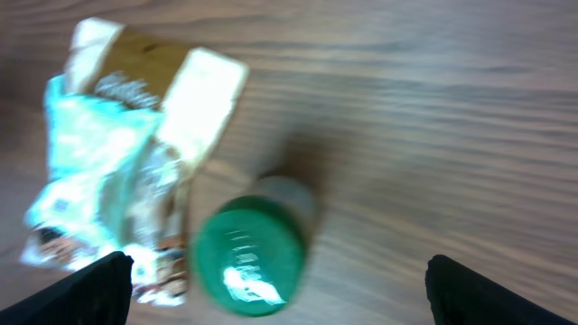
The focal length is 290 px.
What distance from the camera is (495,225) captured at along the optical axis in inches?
8.09

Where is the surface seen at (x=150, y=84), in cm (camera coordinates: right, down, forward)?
(-10.2, -5.7, 21.8)

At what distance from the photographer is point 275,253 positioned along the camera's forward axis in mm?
150

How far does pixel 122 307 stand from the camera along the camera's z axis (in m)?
0.089

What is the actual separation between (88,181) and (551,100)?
0.318 m

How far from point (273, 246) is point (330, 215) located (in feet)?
0.298

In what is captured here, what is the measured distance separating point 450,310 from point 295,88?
0.568 ft

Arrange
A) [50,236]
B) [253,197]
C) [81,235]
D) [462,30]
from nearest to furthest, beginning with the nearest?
[253,197] → [462,30] → [81,235] → [50,236]

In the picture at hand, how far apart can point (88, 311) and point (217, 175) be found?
17.4 cm

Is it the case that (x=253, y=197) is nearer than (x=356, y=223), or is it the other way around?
(x=253, y=197)

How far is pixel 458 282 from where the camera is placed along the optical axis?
78 mm

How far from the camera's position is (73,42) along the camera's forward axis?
0.256 metres

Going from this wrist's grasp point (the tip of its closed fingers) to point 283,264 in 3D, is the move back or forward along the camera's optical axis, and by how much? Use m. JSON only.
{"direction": "forward", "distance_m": 0.056}

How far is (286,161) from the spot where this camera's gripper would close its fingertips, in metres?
0.141

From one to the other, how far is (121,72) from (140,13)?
0.054 metres

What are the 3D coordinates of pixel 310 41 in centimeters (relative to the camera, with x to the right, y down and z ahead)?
(1.7, -8.7, 21.2)

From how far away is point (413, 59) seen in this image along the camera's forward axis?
199mm

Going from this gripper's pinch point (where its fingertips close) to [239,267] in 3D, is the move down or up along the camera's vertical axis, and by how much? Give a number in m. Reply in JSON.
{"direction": "down", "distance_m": 0.020}

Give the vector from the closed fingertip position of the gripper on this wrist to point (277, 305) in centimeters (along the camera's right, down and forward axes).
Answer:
(-0.4, 4.1, 5.8)

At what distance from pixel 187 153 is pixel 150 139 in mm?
28

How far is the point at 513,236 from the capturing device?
0.670 ft

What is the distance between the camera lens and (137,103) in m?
0.215

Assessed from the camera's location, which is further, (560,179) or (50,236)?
(50,236)

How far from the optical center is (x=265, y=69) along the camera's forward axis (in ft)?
0.732

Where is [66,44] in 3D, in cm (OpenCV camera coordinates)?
(-19.7, -10.4, 25.9)

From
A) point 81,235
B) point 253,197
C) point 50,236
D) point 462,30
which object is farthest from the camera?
point 50,236
